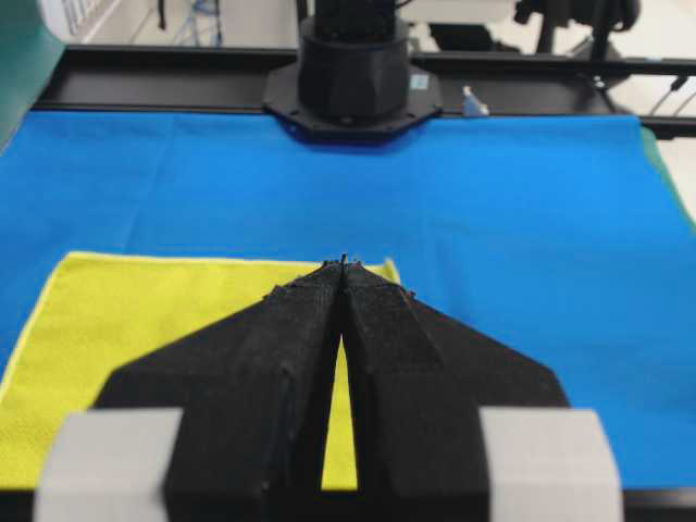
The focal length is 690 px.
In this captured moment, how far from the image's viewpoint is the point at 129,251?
1.882 feet

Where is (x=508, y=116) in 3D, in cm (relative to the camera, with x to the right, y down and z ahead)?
(18.5, -14.9, 73.9)

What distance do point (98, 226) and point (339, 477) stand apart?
1.081 feet

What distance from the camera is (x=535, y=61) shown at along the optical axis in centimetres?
83.0

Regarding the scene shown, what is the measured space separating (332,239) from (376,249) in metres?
0.040

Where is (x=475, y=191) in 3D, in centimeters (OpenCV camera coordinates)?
(13.0, -6.0, 64.3)

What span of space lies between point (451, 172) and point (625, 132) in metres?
0.198

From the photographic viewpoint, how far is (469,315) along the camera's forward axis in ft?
1.737

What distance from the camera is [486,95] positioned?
78.3 centimetres

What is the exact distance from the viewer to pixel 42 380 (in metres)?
0.454

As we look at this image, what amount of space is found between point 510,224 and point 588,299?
0.330 ft

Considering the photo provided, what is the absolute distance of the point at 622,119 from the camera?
722 mm

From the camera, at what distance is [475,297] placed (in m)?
0.553

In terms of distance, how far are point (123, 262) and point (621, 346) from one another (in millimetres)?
388

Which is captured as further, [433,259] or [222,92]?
[222,92]

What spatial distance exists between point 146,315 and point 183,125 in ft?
0.888

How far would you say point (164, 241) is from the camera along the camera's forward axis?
23.18 inches

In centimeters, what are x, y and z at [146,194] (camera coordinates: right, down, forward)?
(-17.3, -5.7, 63.4)

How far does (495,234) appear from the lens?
1.995ft
